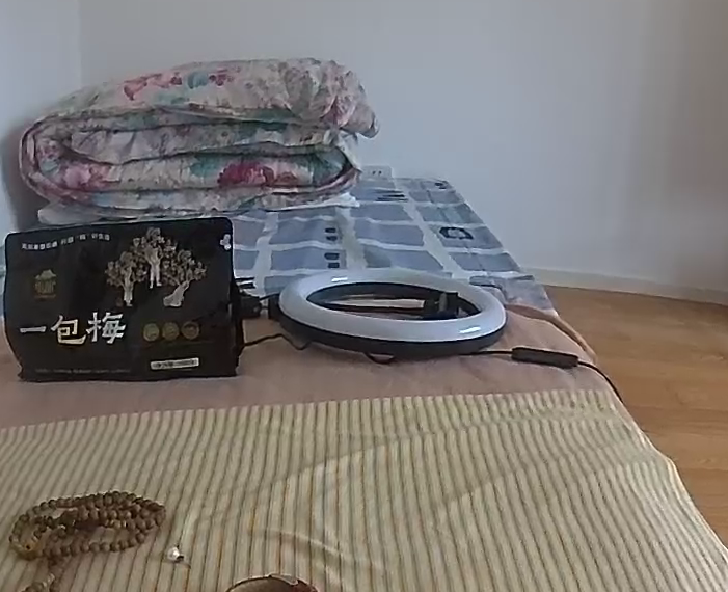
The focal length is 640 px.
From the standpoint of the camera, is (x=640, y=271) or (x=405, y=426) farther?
(x=640, y=271)

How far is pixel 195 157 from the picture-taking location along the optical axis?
130.2 centimetres

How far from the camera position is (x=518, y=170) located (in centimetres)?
181.1

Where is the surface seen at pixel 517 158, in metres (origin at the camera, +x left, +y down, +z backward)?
(-0.437, -0.415, -1.799)

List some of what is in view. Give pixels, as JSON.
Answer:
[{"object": "wooden bead necklace", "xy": [86, 528]}, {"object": "ring light", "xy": [393, 310]}]

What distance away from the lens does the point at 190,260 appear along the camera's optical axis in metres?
0.58

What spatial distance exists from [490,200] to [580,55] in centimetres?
52.3

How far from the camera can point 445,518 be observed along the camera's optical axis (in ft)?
1.31

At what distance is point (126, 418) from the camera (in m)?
0.50

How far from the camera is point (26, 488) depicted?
41.7 centimetres

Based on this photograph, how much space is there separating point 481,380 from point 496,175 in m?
1.32

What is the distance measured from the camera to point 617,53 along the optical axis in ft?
5.54

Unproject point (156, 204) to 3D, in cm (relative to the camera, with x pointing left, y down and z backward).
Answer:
(43.2, -21.1, -130.7)

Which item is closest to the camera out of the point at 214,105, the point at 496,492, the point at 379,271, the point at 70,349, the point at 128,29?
the point at 496,492

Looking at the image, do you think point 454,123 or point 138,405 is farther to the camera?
point 454,123

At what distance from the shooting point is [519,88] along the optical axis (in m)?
1.73

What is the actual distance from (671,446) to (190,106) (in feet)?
3.77

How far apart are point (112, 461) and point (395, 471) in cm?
21.6
